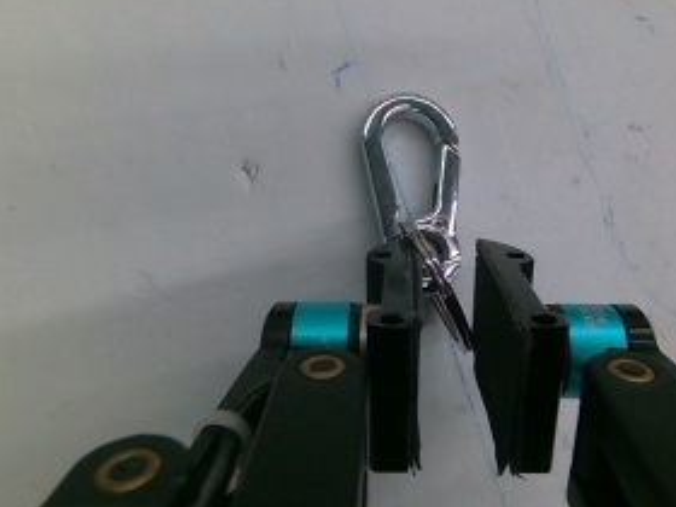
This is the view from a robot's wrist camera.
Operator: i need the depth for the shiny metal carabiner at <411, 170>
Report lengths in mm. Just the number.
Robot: 130
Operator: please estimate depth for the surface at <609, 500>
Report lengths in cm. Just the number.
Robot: 6
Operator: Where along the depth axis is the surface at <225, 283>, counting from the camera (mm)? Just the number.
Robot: 119
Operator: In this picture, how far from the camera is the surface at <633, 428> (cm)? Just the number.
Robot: 6
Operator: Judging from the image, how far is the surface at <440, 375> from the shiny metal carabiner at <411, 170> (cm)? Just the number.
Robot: 5
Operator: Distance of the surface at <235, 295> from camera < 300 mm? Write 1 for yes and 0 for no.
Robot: 1
